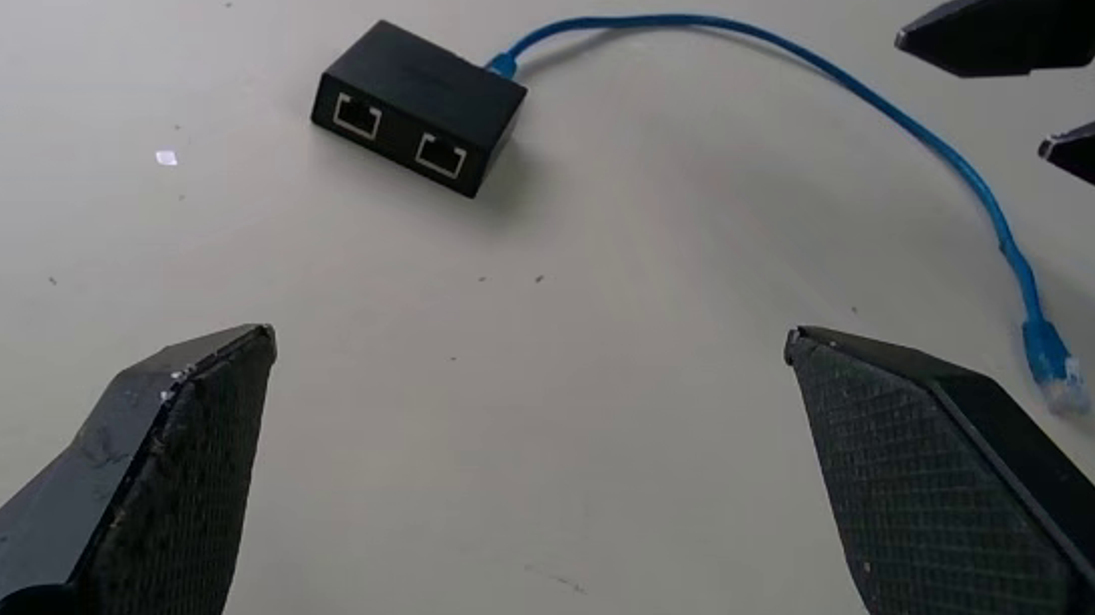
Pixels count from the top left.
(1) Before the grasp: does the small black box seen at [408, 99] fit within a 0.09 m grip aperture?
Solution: yes
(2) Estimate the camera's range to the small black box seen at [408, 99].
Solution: 23.4 cm, roughly.
